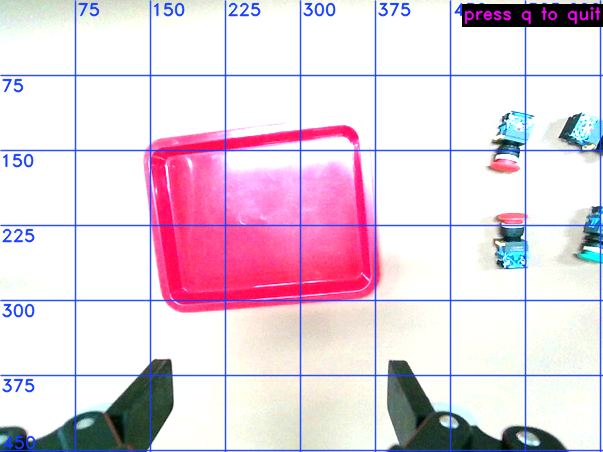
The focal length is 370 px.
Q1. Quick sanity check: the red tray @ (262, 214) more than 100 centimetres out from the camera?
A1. No.

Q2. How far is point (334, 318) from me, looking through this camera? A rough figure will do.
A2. Roughly 57 centimetres.

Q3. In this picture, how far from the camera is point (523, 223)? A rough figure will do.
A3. Roughly 51 centimetres.

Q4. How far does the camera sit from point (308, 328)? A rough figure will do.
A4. Roughly 57 centimetres.

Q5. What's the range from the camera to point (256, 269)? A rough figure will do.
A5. Roughly 57 centimetres.

